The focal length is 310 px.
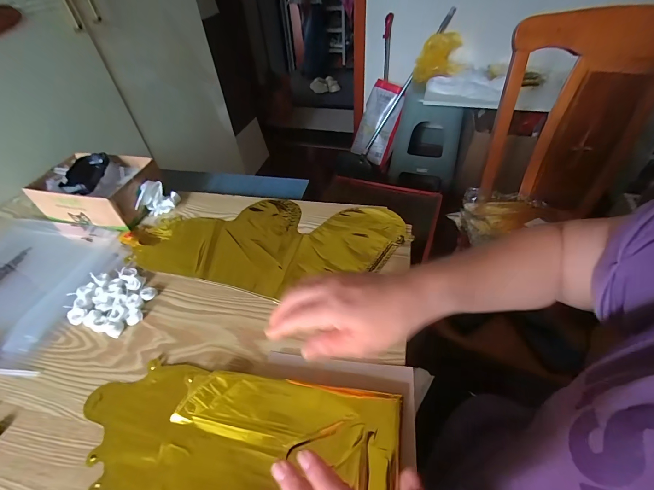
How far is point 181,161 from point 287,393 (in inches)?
52.78

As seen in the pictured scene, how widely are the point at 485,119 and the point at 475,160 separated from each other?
22.3cm

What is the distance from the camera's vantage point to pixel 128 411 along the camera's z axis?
330 mm

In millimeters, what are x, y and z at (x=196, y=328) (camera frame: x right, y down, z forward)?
(-168, 107, 397)

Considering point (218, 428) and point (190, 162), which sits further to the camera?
point (190, 162)

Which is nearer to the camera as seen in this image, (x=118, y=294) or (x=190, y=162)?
(x=118, y=294)

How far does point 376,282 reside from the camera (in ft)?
0.903

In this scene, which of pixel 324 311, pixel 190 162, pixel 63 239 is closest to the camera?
pixel 324 311

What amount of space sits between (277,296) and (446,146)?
165.8 cm

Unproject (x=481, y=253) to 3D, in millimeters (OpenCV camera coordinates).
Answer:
(163, 9, 325)

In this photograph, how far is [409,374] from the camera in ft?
1.086

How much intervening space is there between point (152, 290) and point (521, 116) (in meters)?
1.959

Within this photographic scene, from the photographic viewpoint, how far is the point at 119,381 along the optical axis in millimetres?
354

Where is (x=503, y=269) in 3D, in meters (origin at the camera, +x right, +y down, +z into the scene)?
(0.182, 0.025, 0.319)

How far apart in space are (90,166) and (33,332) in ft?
1.032

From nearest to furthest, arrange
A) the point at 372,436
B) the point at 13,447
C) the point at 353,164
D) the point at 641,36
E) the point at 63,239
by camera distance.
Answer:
the point at 372,436, the point at 13,447, the point at 63,239, the point at 641,36, the point at 353,164

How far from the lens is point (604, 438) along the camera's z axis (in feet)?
0.578

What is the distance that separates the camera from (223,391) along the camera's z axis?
12.85 inches

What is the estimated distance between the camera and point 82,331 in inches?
15.94

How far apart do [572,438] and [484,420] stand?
0.243 metres

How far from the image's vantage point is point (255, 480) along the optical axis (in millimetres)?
272

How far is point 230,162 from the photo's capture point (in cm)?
149.7

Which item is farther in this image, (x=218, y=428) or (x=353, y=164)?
(x=353, y=164)
